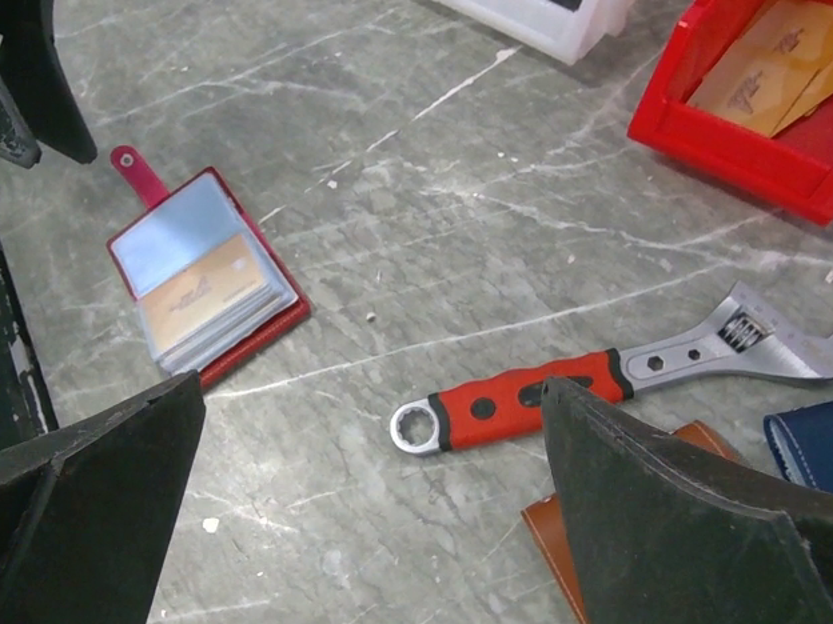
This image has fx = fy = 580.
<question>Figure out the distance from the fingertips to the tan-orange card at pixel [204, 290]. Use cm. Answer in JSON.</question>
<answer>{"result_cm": 27.4}</answer>
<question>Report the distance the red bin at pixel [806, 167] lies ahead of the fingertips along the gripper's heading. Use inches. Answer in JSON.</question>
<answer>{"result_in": 6.8}</answer>
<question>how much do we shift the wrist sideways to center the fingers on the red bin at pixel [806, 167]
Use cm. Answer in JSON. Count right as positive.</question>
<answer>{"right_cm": 22.4}</answer>
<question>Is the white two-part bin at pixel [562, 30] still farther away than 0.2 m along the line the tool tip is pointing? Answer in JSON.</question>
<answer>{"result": true}</answer>
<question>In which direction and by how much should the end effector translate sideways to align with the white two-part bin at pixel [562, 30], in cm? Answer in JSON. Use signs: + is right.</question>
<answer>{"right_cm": 11.7}</answer>
